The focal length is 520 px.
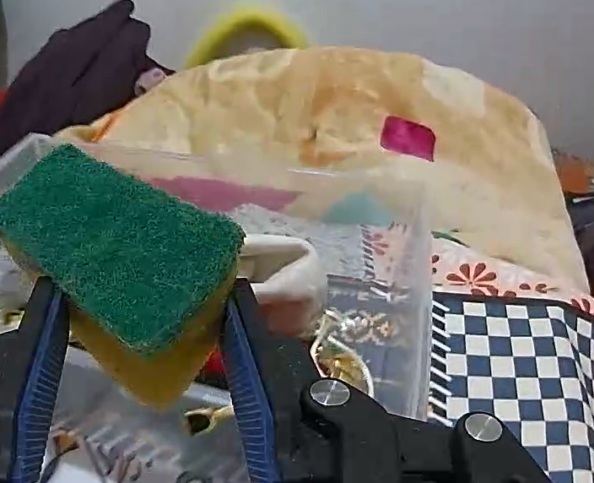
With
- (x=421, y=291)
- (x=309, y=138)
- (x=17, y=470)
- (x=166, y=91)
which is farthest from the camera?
(x=166, y=91)

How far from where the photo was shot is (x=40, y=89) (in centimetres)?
82.5

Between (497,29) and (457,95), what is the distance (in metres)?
0.829

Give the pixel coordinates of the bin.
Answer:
(398, 276)

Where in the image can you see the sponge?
(124, 259)

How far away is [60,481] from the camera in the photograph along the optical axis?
0.678ft

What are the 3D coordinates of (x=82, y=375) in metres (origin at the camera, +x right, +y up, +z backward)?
(-0.079, -0.053, -0.184)

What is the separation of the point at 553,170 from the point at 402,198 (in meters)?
0.597

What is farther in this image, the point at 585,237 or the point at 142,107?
the point at 585,237

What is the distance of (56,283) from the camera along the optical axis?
106 mm

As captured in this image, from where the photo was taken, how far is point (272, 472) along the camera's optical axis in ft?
0.236

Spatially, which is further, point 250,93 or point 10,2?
point 10,2

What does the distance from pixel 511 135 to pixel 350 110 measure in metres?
0.271

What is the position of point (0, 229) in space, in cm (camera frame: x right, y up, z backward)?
(-7.1, 0.2, -11.1)

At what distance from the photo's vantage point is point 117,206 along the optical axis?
118mm

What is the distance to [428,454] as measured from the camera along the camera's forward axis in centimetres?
7.8

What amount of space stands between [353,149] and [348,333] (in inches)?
18.03

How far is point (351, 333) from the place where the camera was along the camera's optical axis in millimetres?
296

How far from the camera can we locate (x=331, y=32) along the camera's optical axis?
1502mm
